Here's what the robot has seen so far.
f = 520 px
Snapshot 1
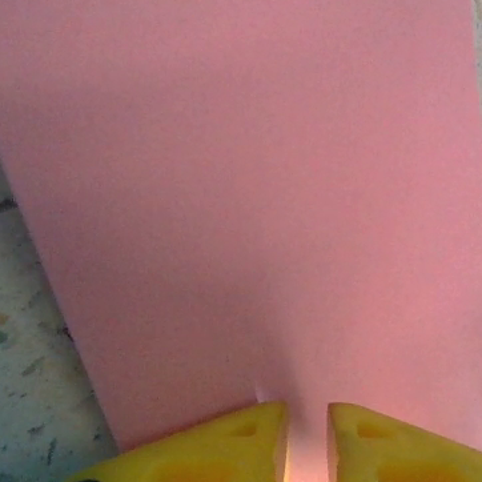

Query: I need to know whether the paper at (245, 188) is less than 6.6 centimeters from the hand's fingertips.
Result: yes
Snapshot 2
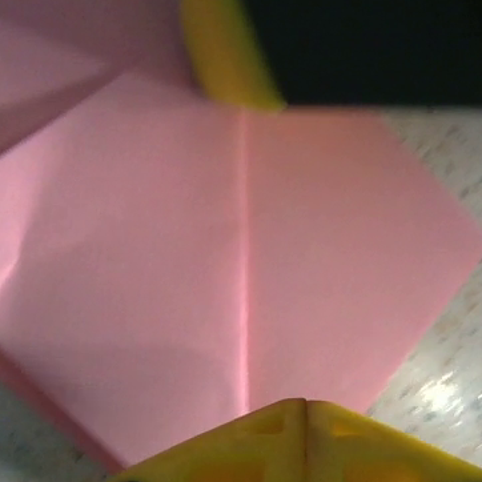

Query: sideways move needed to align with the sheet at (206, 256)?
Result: left: 2.2 centimeters
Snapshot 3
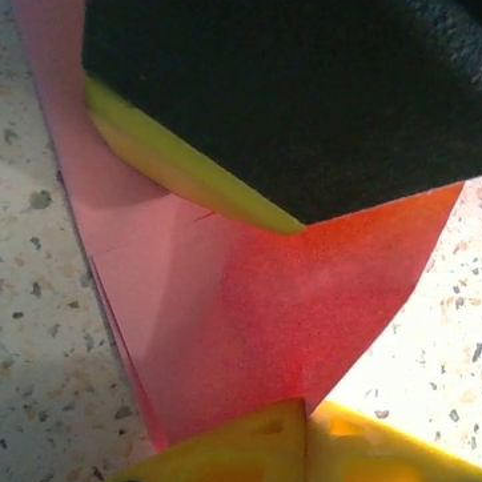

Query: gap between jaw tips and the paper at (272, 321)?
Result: approx. 2.0 centimeters
